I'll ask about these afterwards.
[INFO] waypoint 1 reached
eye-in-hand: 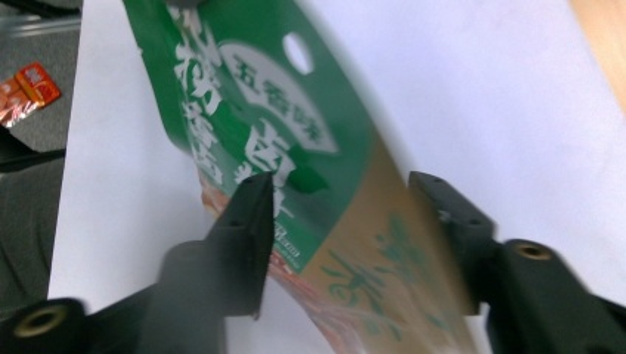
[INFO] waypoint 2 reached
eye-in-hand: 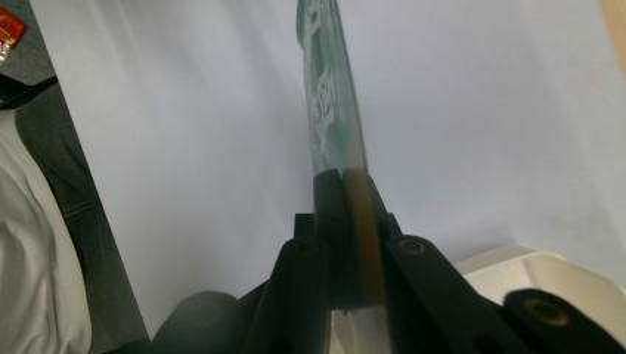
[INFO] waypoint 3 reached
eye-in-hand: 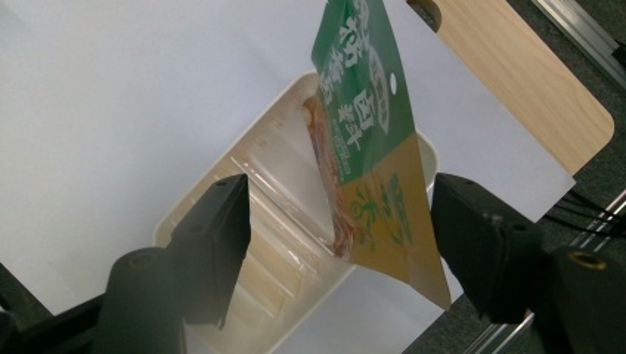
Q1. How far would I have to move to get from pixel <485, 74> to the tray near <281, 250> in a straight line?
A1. I'd say 299 millimetres.

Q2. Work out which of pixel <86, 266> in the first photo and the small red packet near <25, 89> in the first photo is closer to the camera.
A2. That's pixel <86, 266> in the first photo.

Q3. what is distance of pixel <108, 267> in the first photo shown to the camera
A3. Estimated at 248 millimetres.

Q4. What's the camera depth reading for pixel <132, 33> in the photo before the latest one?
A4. 313 millimetres, roughly.

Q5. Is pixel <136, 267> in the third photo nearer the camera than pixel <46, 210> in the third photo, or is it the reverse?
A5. I'd say pixel <136, 267> in the third photo.

